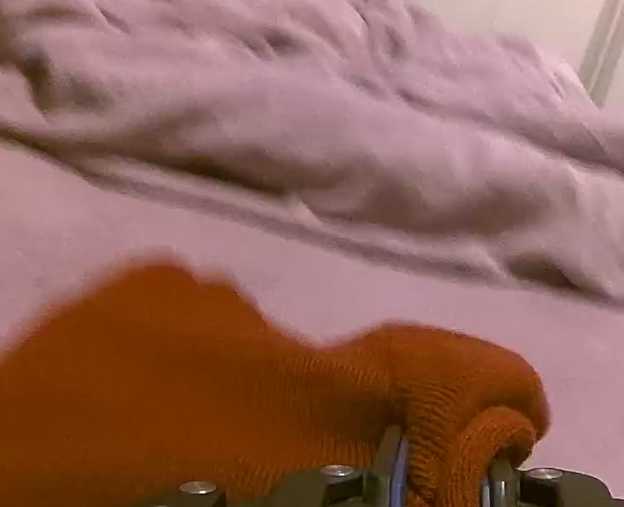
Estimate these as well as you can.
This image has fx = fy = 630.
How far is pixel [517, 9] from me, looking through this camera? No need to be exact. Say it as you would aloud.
one hundred ninety-seven centimetres

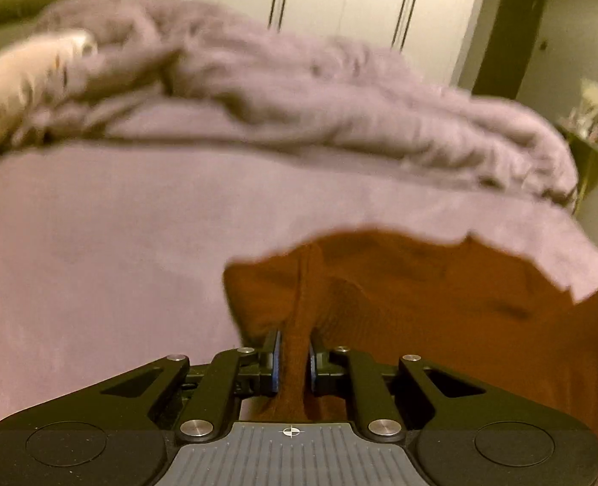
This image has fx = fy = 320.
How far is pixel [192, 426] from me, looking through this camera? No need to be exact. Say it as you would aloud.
six centimetres

